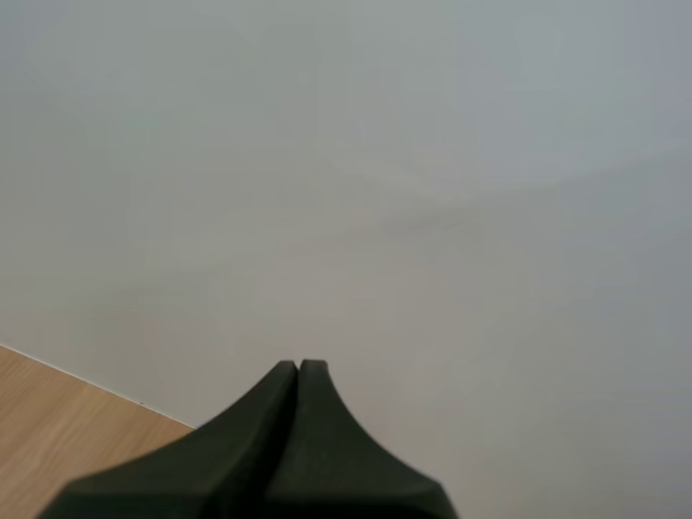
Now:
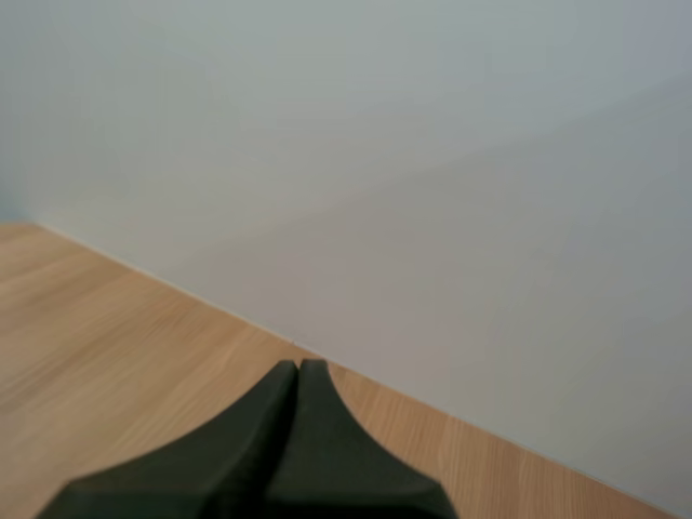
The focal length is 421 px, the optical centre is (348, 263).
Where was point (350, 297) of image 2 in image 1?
[190, 373]
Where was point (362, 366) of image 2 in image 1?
hidden
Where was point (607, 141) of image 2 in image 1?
[466, 247]
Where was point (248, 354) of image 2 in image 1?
[77, 434]
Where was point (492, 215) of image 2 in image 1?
[333, 313]
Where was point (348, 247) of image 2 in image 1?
[172, 325]
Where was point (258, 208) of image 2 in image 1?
[52, 272]
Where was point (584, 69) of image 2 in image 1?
[431, 155]
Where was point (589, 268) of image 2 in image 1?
[451, 377]
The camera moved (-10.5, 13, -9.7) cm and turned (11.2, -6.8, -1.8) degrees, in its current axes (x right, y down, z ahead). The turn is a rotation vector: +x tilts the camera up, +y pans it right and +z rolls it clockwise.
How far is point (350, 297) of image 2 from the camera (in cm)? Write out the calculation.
Same point in image 1: (190, 373)
Lens distortion: small
Without the rotation = (190, 373) rotated by (-11.2, 6.8, 1.8) degrees = (231, 456)
Disparity in y = 456 − 297 = 159 px
Pixels from centre = 456 − 263 = 193 px
Depth = (focal length × move down − pixels from centre × move ahead) / disparity = (421 × 13 − 193 × (-9.7)) / 159 = (5473 − (-1872.1)) / 159 = 7345.1 / 159 = 46.2 cm
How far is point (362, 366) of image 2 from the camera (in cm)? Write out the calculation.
Same point in image 1: hidden, so can't triangulate
Depth ≈ 49.2 cm
